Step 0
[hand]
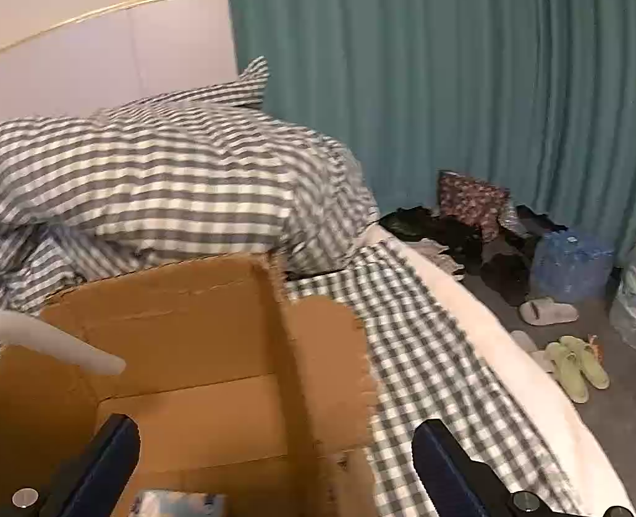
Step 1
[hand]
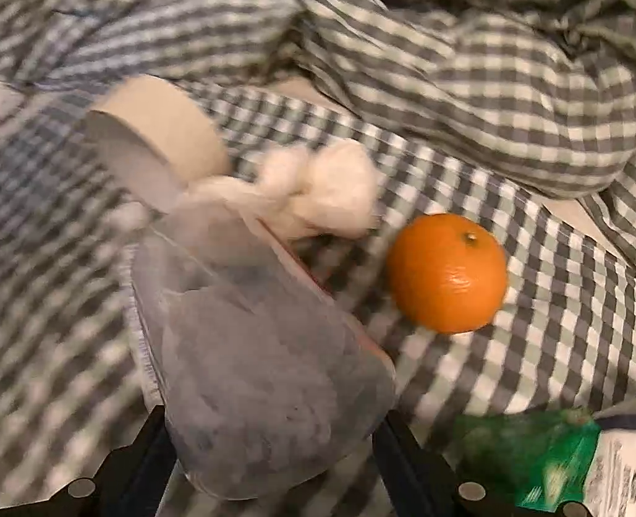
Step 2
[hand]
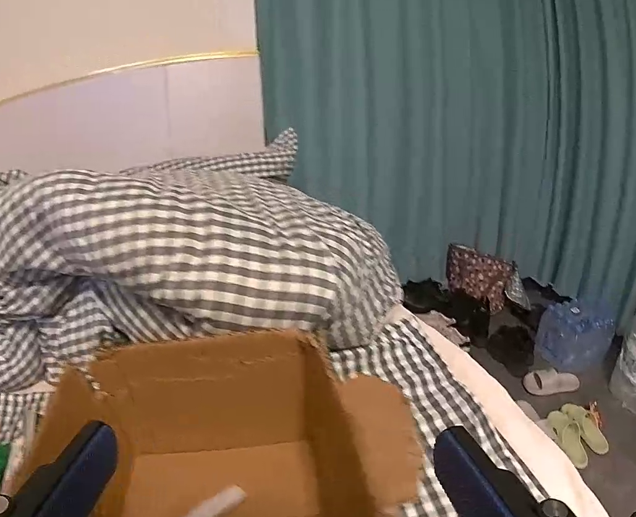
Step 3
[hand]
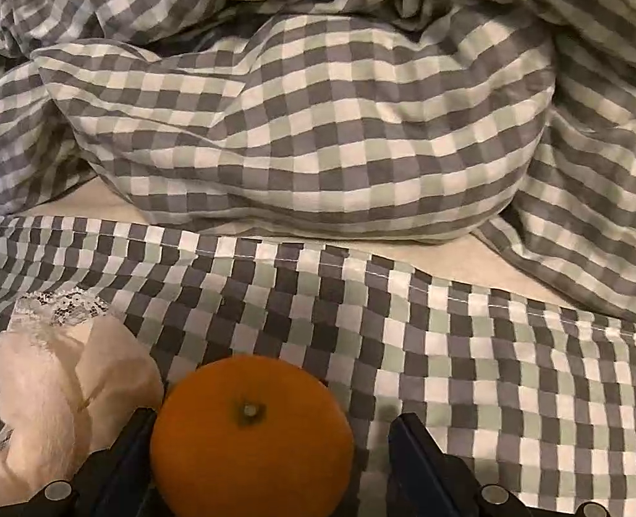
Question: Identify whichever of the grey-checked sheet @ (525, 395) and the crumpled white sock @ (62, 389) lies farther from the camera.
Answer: The grey-checked sheet.

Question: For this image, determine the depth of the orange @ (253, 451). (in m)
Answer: 0.078 m.

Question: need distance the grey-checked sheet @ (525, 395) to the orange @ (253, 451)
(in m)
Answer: 0.104 m.

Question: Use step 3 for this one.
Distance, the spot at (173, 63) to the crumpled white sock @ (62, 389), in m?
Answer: 0.159 m.

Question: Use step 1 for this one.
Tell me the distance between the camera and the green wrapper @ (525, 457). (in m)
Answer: 0.106 m.

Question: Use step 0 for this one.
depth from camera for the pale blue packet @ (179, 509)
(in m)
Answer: 0.240 m.

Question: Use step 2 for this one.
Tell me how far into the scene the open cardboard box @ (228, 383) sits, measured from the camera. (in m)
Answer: 0.359 m.

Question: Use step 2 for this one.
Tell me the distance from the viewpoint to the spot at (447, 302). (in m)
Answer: 1.786 m.

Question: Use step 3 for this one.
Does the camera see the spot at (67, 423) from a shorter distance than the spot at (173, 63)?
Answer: Yes.

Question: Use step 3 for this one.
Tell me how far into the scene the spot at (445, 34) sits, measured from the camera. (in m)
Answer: 0.131 m.

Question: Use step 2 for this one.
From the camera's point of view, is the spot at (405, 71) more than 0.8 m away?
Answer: Yes.

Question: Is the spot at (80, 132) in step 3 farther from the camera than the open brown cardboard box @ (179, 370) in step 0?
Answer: No.

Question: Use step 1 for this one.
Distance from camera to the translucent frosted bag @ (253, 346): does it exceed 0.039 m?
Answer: Yes.

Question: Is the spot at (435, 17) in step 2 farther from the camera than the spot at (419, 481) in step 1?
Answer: Yes.

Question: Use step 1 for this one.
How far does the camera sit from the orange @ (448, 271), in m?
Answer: 0.148 m.

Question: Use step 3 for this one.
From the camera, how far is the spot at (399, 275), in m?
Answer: 0.153 m.

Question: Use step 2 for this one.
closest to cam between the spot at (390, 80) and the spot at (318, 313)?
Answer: The spot at (318, 313).

